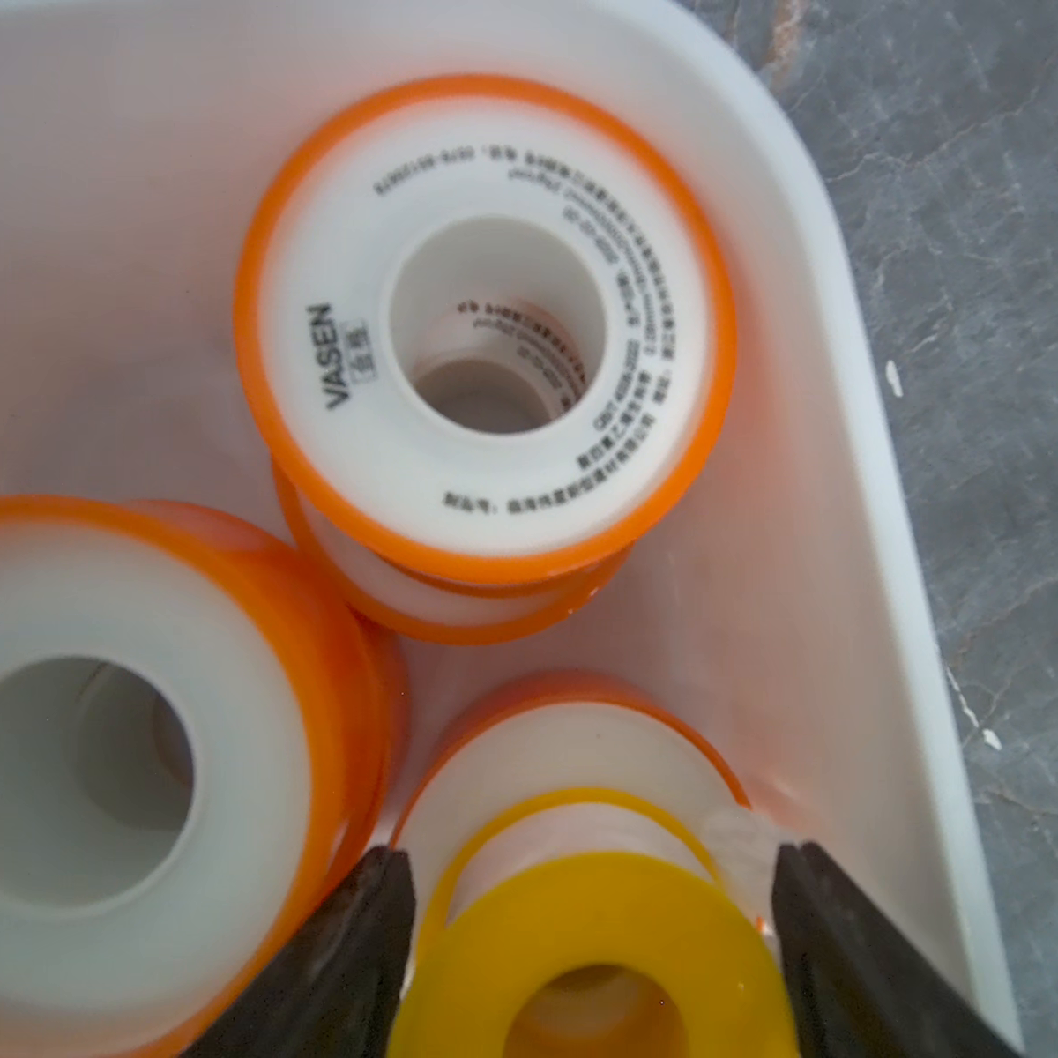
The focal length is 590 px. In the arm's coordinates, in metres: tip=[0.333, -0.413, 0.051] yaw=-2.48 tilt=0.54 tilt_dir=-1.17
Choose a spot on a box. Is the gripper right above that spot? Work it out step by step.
Box: at (850, 368)
Where the gripper would land: (591, 868)
Offset right in the image ≈ 0.030 m
Offset up in the image ≈ 0.070 m
Image right, in the arm's axes = (cos(yaw), sin(yaw)) = (cos(-2.48), sin(-2.48)) = (-0.789, -0.614)
Image up, in the arm's axes = (-sin(yaw), cos(yaw)) = (0.614, -0.789)
Move = offset right × image right + offset up × image up = 0.030 × (-0.789, -0.614) + 0.070 × (0.614, -0.789) = (0.019, -0.074) m
Goal = tip + move = (0.333, -0.413) + (0.019, -0.074) = (0.352, -0.487) m
Distance to move = √(0.019² + (-0.074)²) = 0.076 m
Lined up (within 0.02 m)? 0.076 ≥ 0.02, so no
